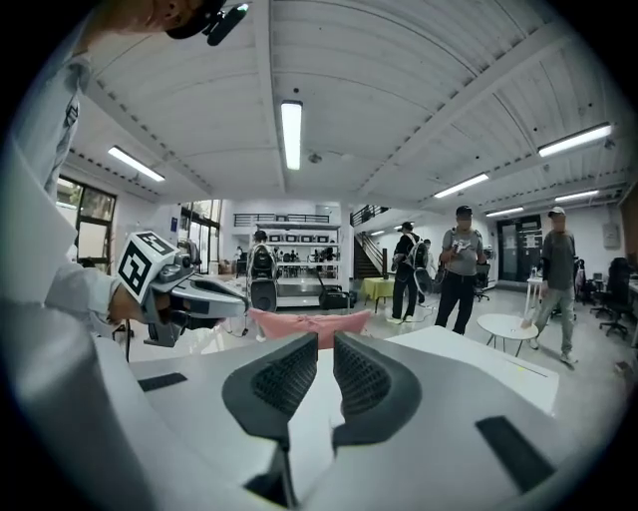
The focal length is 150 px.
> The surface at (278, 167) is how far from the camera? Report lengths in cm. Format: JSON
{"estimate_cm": 252.3}
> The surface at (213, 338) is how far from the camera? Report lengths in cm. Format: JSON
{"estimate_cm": 189.8}
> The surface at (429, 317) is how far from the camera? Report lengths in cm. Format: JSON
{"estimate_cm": 253.7}
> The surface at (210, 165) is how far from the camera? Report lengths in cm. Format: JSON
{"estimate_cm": 241.8}
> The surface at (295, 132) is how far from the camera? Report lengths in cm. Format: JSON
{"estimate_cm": 146.7}
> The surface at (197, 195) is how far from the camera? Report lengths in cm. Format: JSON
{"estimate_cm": 330.8}
